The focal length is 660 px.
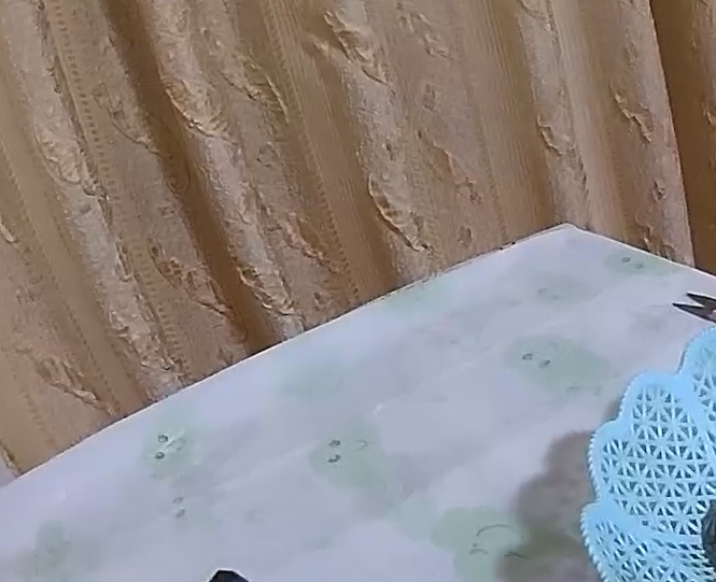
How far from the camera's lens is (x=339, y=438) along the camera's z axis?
0.396 metres

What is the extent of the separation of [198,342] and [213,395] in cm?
30.3

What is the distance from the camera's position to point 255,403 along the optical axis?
1.537 ft

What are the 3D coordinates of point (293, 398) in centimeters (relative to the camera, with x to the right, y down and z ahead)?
(-4.6, 7.3, 45.6)

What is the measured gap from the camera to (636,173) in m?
0.812

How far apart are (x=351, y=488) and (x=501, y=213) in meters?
0.572

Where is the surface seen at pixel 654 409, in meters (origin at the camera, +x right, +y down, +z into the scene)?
(0.121, 0.048, 0.249)

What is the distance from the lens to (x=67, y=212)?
1.872ft

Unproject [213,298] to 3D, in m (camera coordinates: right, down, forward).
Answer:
(-0.170, 0.006, 0.767)

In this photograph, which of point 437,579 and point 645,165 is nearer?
point 437,579

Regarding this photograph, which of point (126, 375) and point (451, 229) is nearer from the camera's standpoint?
point (126, 375)

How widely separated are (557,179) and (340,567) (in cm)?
60.6

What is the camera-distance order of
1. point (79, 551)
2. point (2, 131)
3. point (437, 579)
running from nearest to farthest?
1. point (437, 579)
2. point (79, 551)
3. point (2, 131)

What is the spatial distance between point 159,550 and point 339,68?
1.548ft

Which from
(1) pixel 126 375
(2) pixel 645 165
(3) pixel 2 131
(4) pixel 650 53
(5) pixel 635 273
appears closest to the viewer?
(5) pixel 635 273

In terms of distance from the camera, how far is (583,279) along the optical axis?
47.4 centimetres

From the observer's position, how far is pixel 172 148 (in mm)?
696

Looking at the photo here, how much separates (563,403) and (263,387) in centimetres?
22.5

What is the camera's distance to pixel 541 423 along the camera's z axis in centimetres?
34.1

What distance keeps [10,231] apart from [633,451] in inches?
25.27

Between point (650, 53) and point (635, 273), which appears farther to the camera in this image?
point (650, 53)

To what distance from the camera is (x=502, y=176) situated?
824 mm

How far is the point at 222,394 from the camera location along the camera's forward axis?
48.0 cm
